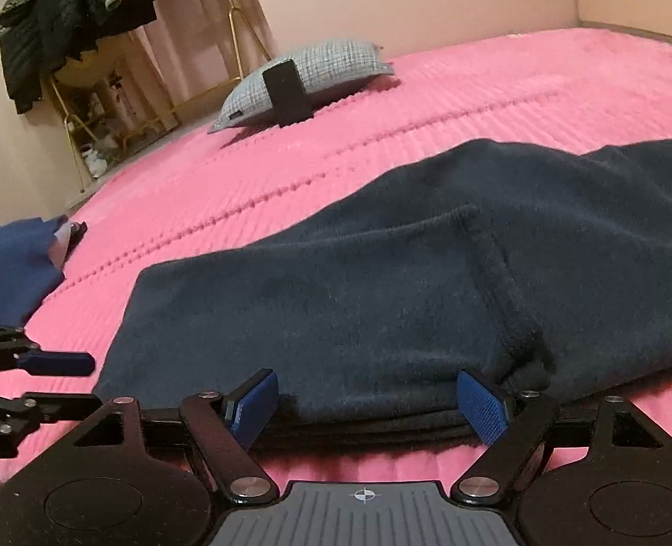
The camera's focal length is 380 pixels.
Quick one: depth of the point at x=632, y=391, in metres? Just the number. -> 0.126
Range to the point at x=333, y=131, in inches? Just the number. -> 23.3
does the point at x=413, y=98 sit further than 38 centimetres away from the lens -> Yes.
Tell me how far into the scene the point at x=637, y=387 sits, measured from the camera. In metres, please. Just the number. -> 0.127
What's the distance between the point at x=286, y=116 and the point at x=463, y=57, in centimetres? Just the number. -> 46.9
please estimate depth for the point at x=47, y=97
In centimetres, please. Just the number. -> 143.4
